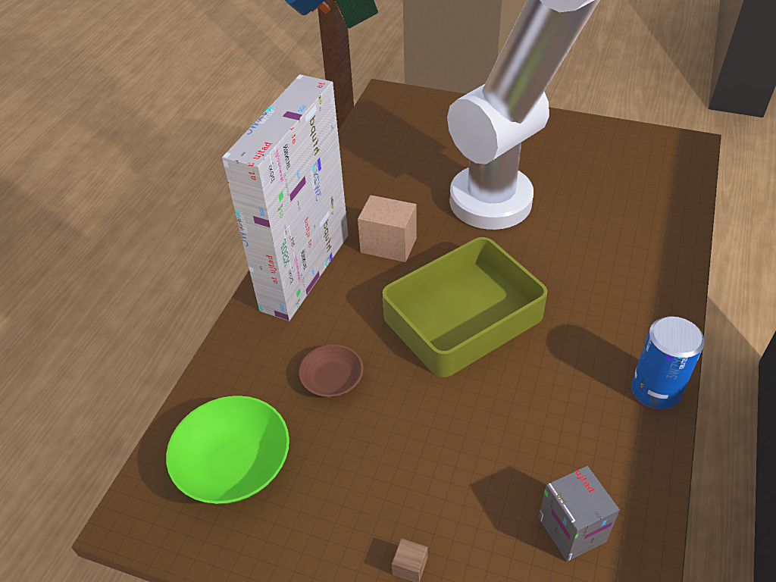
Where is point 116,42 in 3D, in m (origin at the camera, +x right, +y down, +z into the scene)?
(-1.051, -0.960, 2.935)

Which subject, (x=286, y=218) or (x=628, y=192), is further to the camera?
(x=628, y=192)

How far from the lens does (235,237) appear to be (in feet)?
7.115

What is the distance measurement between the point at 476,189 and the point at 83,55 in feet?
7.242

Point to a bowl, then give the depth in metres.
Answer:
(227, 449), 0.992 metres

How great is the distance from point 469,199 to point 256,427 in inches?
20.55

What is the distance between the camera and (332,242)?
3.962 ft

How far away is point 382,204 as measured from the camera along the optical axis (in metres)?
1.200

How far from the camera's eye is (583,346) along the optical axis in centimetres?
109.1

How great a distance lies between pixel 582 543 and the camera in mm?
858

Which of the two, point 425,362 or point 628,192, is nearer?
point 425,362

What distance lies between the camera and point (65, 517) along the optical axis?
1.603m

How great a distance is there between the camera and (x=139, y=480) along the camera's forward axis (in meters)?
0.970

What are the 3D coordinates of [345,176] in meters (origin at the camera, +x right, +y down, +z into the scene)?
(-0.077, -0.206, 1.368)

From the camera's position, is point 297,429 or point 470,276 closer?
point 297,429

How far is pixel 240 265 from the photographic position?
82.36 inches

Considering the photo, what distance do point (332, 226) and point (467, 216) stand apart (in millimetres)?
230

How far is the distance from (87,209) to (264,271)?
55.74 inches

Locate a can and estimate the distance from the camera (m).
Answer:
[667, 362], 0.940 m
